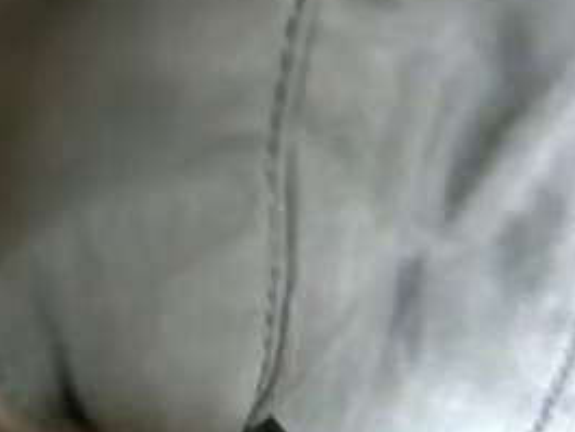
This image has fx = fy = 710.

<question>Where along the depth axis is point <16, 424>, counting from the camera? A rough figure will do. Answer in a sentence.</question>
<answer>The distance from the camera to point <16, 424> is 0.09 metres.</answer>
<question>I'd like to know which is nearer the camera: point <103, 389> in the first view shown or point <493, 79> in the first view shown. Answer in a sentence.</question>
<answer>Of point <103, 389> in the first view shown and point <493, 79> in the first view shown, the camera is closer to point <103, 389> in the first view shown.</answer>
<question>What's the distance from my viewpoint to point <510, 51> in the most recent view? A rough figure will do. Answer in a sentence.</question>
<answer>The distance between the lens and point <510, 51> in the most recent view is 0.11 metres.</answer>
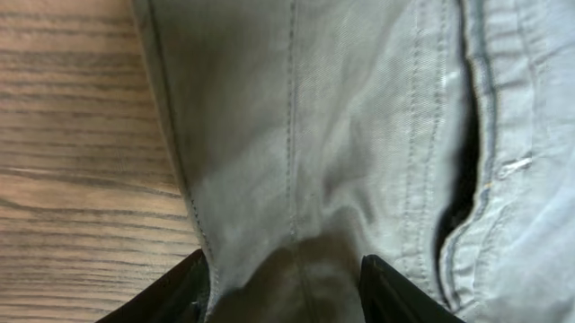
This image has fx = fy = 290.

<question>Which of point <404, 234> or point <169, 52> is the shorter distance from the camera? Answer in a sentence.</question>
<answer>Out of point <404, 234> and point <169, 52>, closest to the camera is point <169, 52>.</answer>
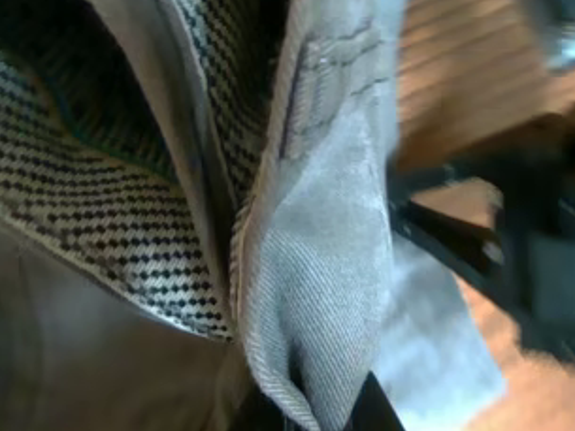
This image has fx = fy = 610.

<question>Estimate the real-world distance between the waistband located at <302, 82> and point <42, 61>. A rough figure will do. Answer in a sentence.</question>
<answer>The vector from the waistband located at <302, 82> to point <42, 61> has a length of 0.08 metres.</answer>
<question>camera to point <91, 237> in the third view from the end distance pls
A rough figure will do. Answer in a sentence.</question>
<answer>By my estimate, point <91, 237> in the third view from the end is 0.09 metres from the camera.</answer>
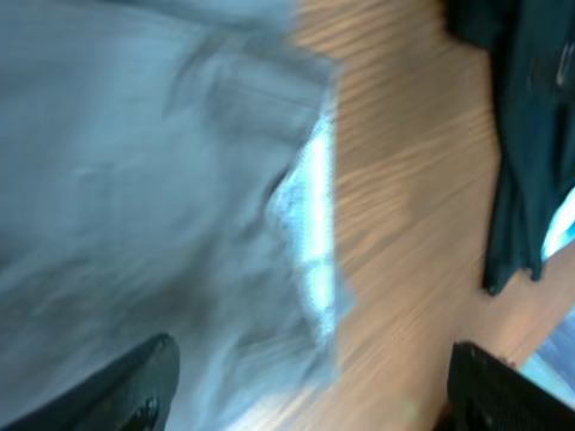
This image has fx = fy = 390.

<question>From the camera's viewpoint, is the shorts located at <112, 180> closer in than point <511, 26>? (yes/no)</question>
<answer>Yes</answer>
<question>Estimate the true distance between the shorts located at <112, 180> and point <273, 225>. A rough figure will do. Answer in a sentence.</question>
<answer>Measured in 3D, the distance from the shorts located at <112, 180> to point <273, 225> is 0.11 metres.</answer>
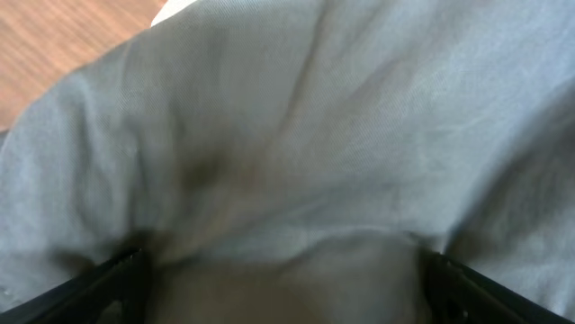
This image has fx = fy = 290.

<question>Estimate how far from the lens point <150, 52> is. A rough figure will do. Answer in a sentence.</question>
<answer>Relative to the camera, point <150, 52> sits at a depth of 0.10 metres.</answer>
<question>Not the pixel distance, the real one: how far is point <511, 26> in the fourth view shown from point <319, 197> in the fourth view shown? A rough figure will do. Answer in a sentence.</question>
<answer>Measured point to point, point <511, 26> in the fourth view shown and point <319, 197> in the fourth view shown are 0.24 metres apart.</answer>
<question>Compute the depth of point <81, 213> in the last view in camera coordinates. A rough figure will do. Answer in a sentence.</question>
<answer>The depth of point <81, 213> in the last view is 0.09 metres.</answer>
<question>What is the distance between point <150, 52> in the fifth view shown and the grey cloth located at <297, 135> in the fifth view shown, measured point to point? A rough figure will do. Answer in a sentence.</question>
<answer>The actual distance between point <150, 52> in the fifth view shown and the grey cloth located at <297, 135> in the fifth view shown is close to 0.06 metres.</answer>
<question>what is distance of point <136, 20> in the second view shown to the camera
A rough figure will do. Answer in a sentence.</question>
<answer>The depth at point <136, 20> in the second view shown is 0.10 metres.</answer>
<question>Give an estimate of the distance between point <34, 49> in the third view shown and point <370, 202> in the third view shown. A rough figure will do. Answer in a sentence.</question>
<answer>Going straight from point <34, 49> in the third view shown to point <370, 202> in the third view shown covers 0.09 metres.</answer>
